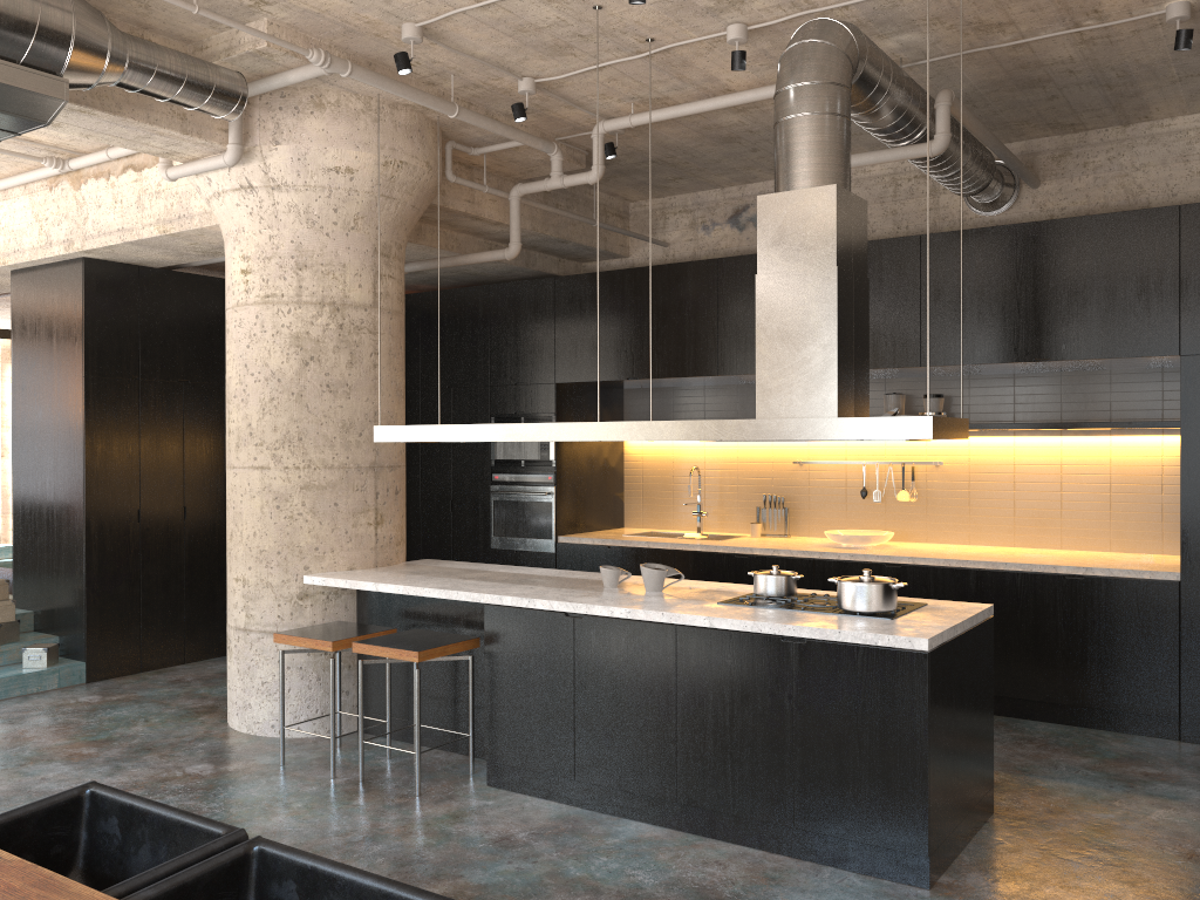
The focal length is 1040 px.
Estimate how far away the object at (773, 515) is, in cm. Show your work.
Endpoints: (772, 494), (772, 536)
Real size ≈ 32.7 cm
Size in pixels = 536 − 494 = 42 px
Distance = focal length × real size / size in pixels = 1040 × 32.7 / 42 = 809.7 cm
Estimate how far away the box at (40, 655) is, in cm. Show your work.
Endpoints: (22, 656), (59, 656)
Real size ≈ 25.7 cm
Size in pixels = 59 − 22 = 37 px
Distance = focal length × real size / size in pixels = 1040 × 25.7 / 37 = 722.4 cm
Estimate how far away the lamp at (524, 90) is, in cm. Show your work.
Endpoints: (529, 76), (517, 123)
Real size ≈ 27.7 cm
Size in pixels = √((529 − 517)² + (123 − 76)²) = 49 px
Distance = focal length × real size / size in pixels = 1040 × 27.7 / 49 = 587.9 cm
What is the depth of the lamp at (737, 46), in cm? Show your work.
Endpoints: (737, 22), (737, 71)
Real size ≈ 24.8 cm
Size in pixels = 71 − 22 = 49 px
Distance = focal length × real size / size in pixels = 1040 × 24.8 / 49 = 526.4 cm
